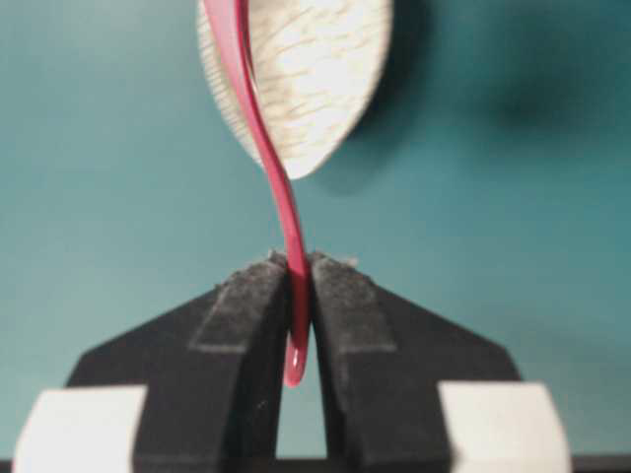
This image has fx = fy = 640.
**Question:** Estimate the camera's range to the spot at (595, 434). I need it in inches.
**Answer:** approximately 9.6 inches

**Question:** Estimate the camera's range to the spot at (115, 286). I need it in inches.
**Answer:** approximately 10.5 inches

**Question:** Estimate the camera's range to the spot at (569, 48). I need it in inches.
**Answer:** approximately 8.8 inches

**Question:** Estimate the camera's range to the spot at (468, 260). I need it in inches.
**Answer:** approximately 9.5 inches

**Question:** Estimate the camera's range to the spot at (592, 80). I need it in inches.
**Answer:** approximately 8.8 inches

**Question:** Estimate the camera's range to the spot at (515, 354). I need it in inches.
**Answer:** approximately 9.6 inches

